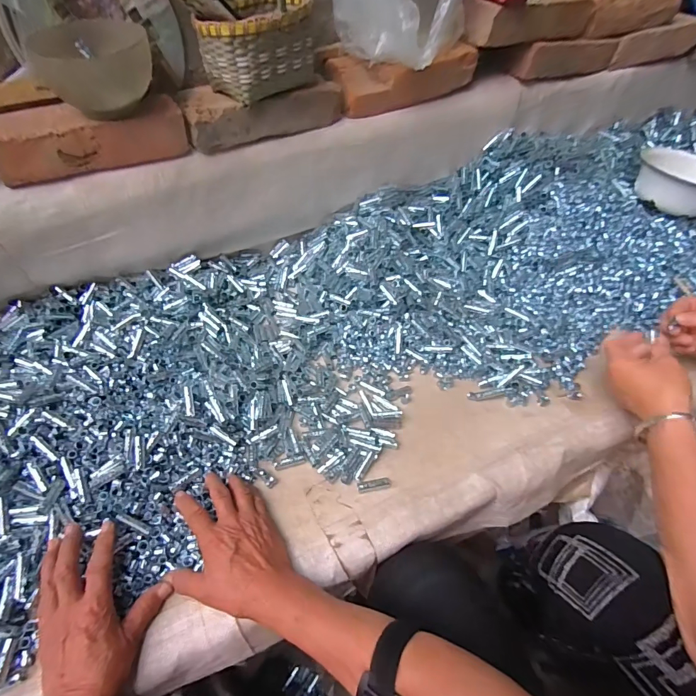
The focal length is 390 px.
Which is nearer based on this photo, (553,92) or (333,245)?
(333,245)

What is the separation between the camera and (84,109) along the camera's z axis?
0.464m

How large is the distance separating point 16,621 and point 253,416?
31.3 centimetres

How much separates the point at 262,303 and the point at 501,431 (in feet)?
1.394

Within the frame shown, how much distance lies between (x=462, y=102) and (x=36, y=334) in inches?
31.19

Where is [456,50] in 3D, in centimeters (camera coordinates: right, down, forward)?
(16.5, -46.5, 67.8)

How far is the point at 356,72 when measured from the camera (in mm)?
631

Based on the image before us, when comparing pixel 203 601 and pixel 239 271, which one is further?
pixel 239 271

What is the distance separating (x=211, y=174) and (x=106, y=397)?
35.4 cm

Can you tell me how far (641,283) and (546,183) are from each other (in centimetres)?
23.8

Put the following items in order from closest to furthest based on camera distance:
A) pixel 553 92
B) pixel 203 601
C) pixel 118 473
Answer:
pixel 203 601
pixel 118 473
pixel 553 92

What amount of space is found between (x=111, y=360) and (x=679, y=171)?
3.285ft

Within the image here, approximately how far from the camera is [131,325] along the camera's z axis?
54.4 cm

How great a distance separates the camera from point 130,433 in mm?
433

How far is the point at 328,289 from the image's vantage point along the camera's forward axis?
2.230 feet

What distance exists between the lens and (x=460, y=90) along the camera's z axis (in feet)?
2.390

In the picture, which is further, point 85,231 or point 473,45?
point 473,45

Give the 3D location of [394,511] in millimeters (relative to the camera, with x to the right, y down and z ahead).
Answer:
(51, 192, 452)

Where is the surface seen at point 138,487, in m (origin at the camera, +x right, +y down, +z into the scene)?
(-0.238, 0.158, 0.412)

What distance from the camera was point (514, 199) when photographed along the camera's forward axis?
78.4 cm

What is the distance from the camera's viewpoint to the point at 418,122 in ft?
2.364

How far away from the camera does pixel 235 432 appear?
19.78 inches

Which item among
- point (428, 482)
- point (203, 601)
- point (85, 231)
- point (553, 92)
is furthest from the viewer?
point (553, 92)
